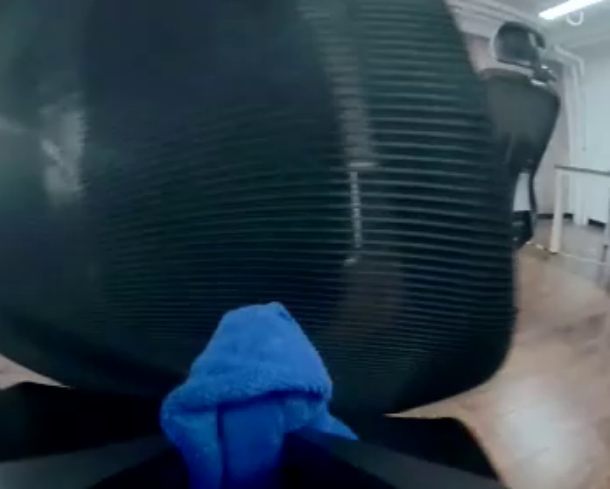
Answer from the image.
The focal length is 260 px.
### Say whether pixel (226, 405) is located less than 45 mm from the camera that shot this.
No.

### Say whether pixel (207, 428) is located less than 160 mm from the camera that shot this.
Yes.

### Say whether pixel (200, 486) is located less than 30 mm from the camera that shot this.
No.

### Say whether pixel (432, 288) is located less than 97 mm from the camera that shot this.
No.

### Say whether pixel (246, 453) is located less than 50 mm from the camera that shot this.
No.

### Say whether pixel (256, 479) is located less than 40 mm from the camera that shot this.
No.

